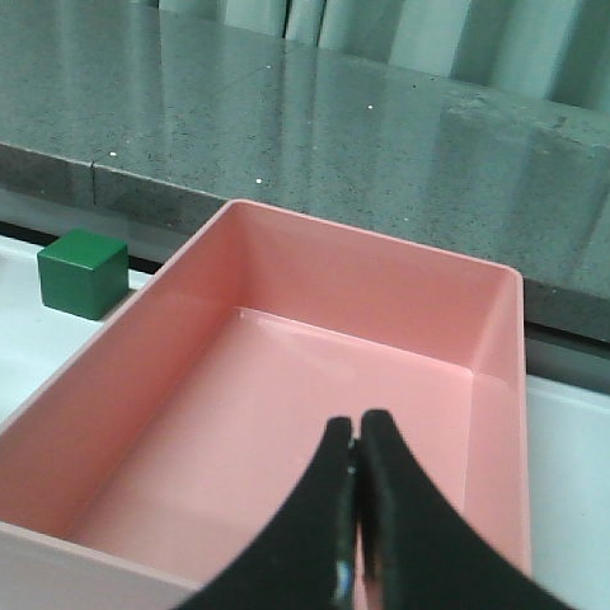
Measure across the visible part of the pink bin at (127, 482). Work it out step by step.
Actual size ≈ 26.7 cm
Edge pixels: (17, 410), (524, 395)
Size in pixels = √((524 - 17)² + (410 - 395)²) = 507 px
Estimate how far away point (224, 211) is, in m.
0.484
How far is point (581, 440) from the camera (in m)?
0.494
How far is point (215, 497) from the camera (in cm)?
38.4
